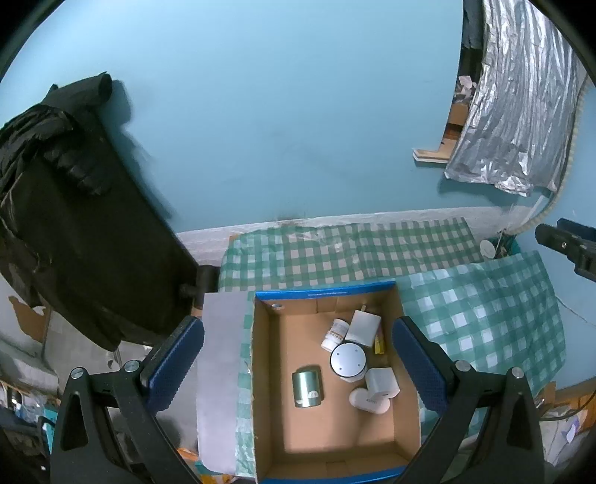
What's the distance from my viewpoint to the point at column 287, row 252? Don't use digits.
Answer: Ninety-two centimetres
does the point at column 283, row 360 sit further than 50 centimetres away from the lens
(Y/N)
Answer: N
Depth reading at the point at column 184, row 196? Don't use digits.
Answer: Seventy-eight centimetres
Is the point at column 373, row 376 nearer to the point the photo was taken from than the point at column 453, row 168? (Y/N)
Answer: Y
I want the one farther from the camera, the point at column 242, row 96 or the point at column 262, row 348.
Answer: The point at column 242, row 96
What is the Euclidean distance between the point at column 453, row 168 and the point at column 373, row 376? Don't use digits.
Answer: Seventy-two centimetres
